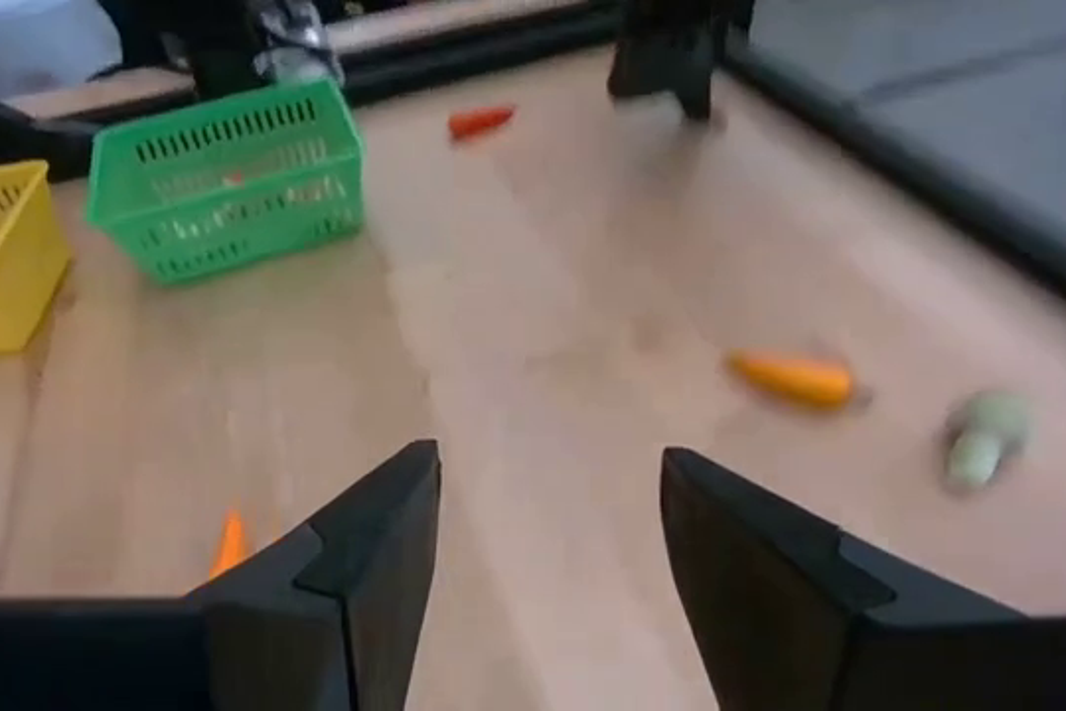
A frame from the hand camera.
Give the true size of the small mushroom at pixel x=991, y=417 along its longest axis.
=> Maybe 37 mm.
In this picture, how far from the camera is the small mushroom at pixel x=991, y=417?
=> Approximately 240 mm.
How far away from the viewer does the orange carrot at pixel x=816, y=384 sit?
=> That's 273 mm.
